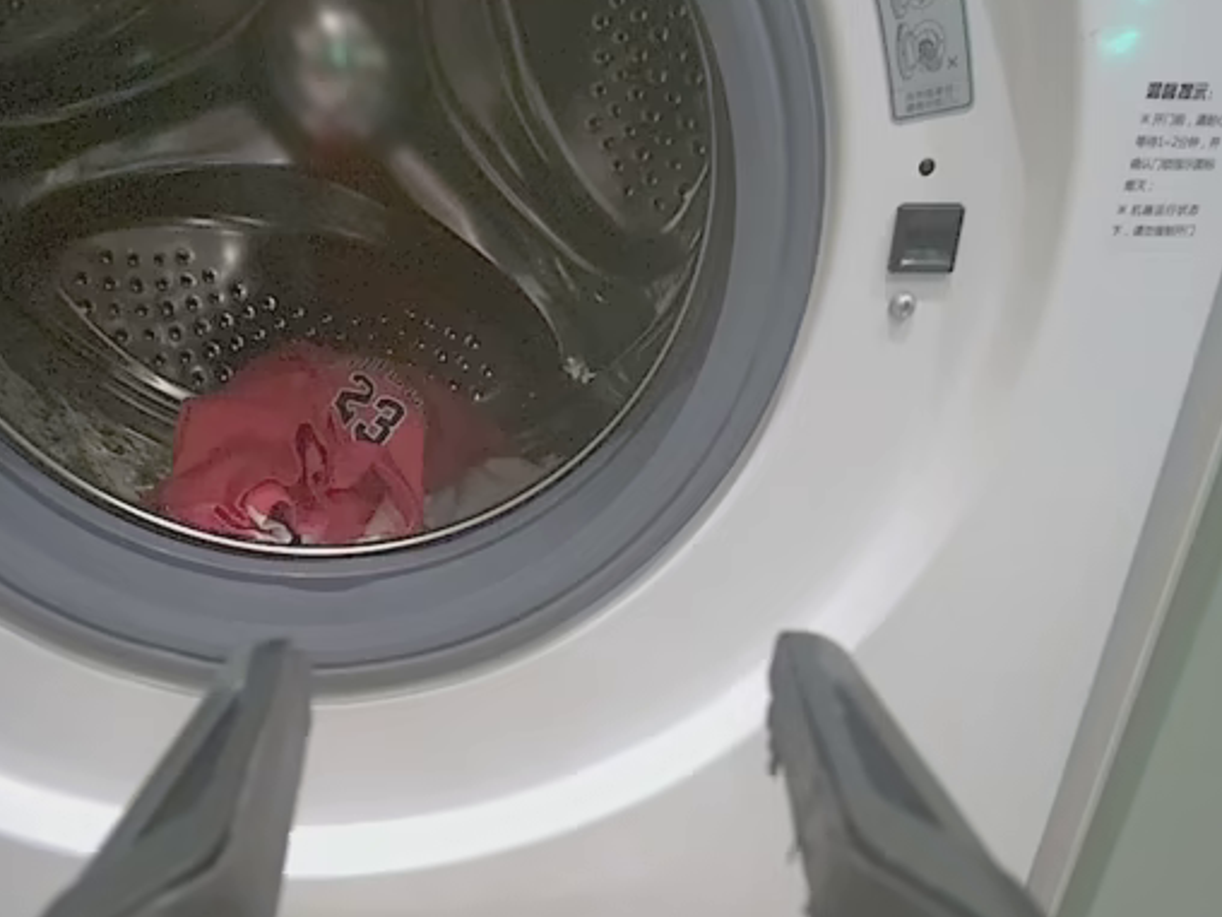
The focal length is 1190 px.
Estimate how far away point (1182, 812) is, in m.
0.513
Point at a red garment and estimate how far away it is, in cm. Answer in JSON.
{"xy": [316, 446], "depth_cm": 54.5}
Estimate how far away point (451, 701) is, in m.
0.455
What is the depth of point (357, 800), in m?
0.473
